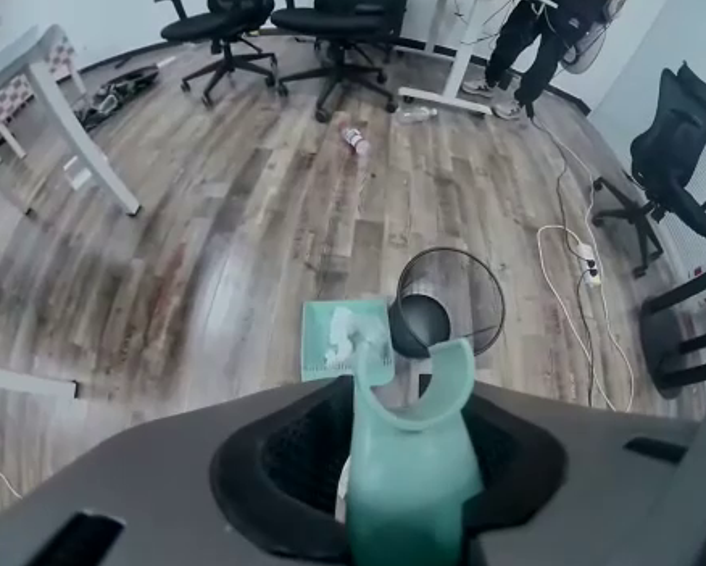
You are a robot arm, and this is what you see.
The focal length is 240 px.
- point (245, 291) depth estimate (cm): 71.8
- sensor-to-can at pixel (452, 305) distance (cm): 69.5
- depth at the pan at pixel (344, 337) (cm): 66.6
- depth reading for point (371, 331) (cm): 66.6
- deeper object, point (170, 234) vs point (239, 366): point (170, 234)
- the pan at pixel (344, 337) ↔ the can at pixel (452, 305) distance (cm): 33.1
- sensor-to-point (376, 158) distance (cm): 94.3
